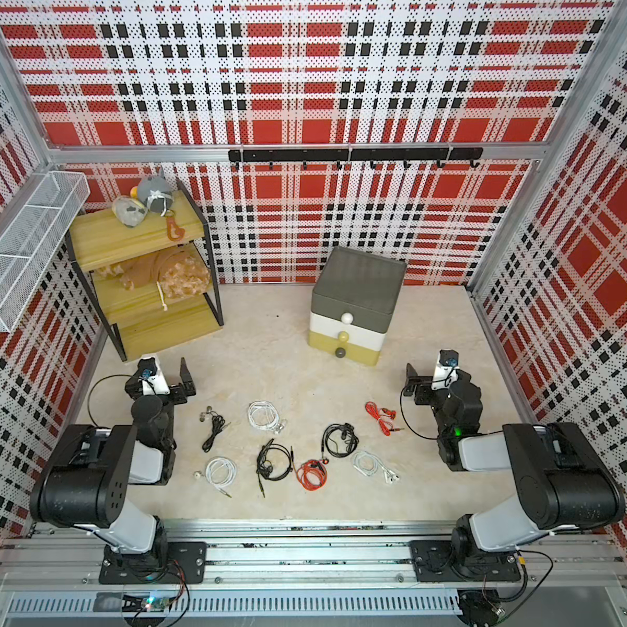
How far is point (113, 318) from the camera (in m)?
0.939
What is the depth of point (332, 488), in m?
0.844
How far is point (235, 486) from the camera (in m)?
0.846
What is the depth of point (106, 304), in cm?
96.2
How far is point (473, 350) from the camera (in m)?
1.089
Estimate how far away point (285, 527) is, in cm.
81.9
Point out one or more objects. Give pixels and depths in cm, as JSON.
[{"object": "wooden three-tier shelf", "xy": [157, 288], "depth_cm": 95.5}, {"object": "orange carabiner clip", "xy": [175, 234], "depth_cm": 86.8}, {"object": "brown plush toy", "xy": [177, 274], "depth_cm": 89.8}]
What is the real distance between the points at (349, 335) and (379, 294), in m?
0.131
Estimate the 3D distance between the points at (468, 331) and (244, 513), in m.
0.814
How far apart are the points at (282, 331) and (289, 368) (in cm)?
12.7
